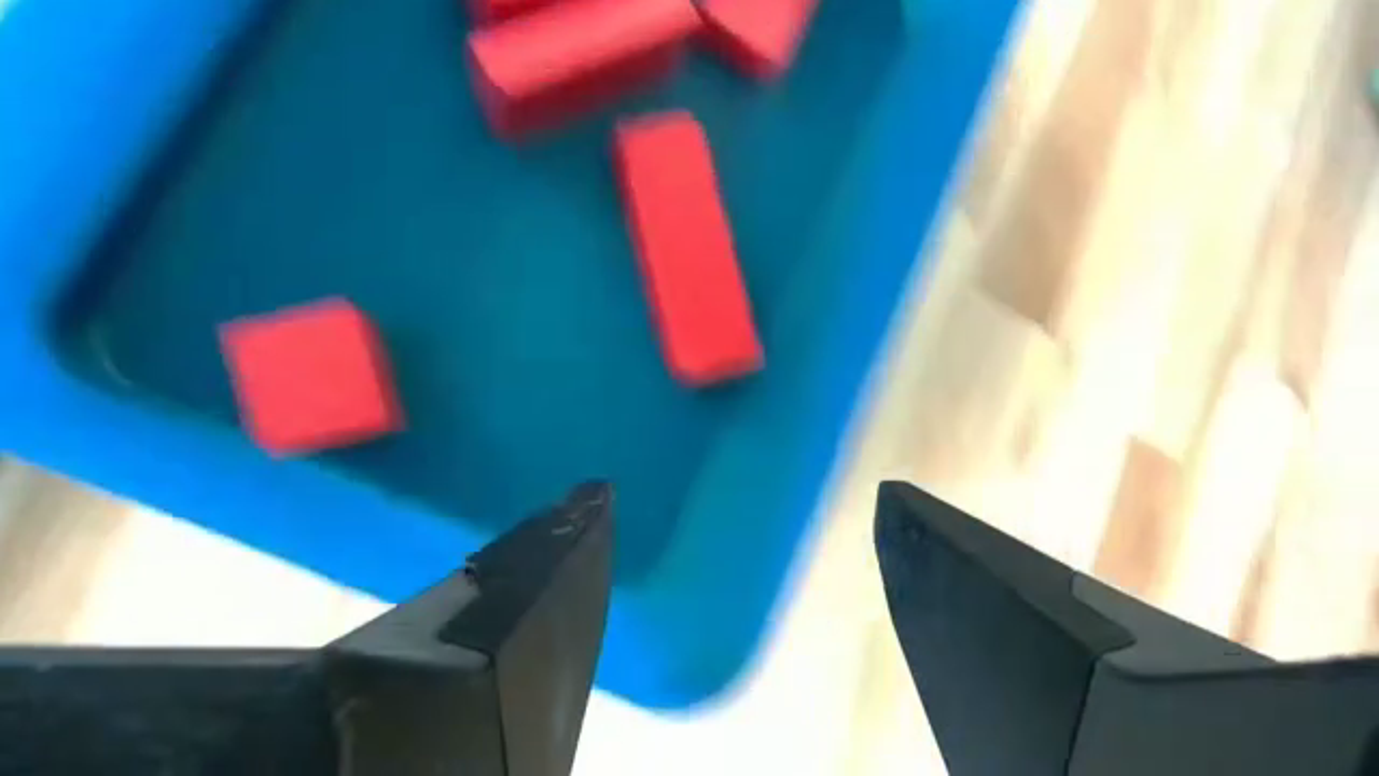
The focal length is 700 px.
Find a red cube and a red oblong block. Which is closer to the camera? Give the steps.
Red cube: at (309, 376), depth: about 16.7 cm
Red oblong block: at (688, 246), depth: about 20.1 cm
Comparison: 16.7 < 20.1
Closer: red cube
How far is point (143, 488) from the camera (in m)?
0.135
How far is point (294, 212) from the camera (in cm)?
18.9
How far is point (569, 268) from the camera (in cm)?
20.8
